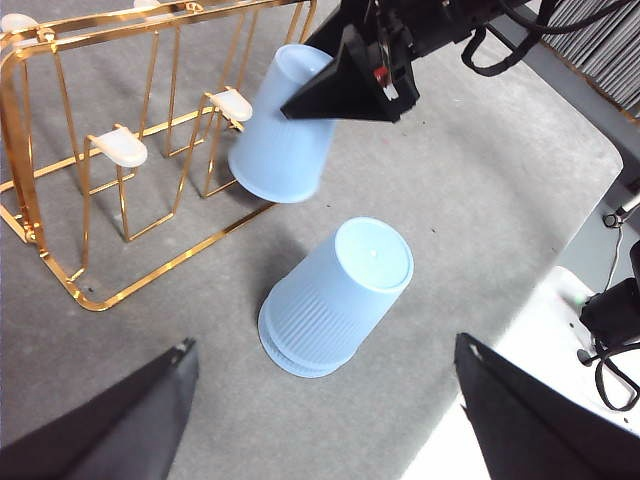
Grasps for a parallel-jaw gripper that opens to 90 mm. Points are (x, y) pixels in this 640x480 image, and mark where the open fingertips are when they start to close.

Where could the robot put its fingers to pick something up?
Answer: [[303, 240], [395, 325]]

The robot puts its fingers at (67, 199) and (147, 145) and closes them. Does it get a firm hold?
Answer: Yes

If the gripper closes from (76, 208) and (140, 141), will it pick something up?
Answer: Yes

